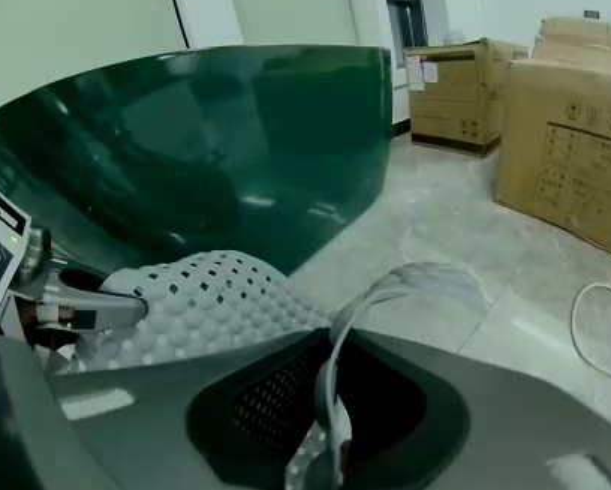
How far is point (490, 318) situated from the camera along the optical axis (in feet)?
1.212

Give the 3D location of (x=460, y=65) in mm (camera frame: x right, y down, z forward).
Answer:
(628, -746, 631)

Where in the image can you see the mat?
[201, 300]

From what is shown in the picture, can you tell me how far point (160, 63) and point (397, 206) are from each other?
75.2cm

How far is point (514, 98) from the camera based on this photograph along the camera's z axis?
35.7 centimetres

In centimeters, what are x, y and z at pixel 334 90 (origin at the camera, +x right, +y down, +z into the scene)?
(5.8, -34.5, 43.5)

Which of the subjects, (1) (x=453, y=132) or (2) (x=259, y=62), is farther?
(1) (x=453, y=132)

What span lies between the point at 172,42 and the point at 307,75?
0.886 meters

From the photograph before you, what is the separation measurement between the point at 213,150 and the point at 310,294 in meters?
0.402

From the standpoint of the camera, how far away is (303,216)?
0.577m

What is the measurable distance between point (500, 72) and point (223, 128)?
44.39 inches

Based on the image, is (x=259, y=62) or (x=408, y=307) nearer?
(x=259, y=62)

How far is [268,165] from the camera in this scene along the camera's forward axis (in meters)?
0.439

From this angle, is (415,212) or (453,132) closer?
(415,212)

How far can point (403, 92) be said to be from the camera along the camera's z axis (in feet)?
3.812

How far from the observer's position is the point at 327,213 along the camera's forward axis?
2.082 feet

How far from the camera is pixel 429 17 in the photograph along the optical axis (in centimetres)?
108.5

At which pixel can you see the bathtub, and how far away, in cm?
(210, 144), 34.8 cm

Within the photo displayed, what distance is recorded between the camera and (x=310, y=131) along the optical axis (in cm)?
45.5
